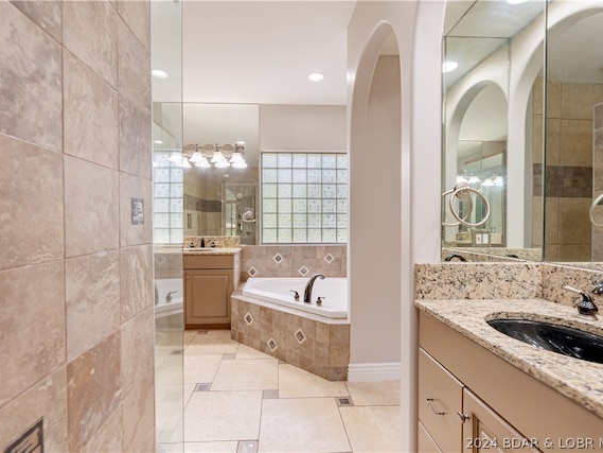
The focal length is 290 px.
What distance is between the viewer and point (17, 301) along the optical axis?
1.69 ft

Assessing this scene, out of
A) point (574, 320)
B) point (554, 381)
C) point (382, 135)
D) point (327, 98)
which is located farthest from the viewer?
point (327, 98)

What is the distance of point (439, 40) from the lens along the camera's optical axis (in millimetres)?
1328

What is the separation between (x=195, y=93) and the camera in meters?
3.61

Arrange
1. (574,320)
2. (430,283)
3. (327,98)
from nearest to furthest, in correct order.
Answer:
(574,320), (430,283), (327,98)

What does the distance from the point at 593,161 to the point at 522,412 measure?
1.11 metres

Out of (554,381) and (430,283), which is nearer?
(554,381)

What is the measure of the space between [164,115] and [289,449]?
1854 millimetres

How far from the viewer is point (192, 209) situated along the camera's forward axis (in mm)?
3819

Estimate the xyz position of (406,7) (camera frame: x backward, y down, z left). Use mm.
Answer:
(-1409, -1030, -492)

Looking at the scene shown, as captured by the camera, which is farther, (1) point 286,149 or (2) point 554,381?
(1) point 286,149

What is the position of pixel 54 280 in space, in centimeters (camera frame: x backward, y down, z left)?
(-61, 12, 53)

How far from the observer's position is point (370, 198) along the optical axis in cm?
239

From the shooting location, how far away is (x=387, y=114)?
236 cm

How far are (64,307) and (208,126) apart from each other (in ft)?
12.2

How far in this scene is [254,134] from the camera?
3.99 meters

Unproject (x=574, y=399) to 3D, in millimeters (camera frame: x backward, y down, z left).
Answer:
(-608, 344, -542)

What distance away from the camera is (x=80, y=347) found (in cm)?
69

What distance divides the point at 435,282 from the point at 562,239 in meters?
0.60

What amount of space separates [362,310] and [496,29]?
200cm

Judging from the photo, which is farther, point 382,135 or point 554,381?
point 382,135

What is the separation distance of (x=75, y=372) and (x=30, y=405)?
0.12 m

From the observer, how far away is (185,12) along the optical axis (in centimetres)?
217
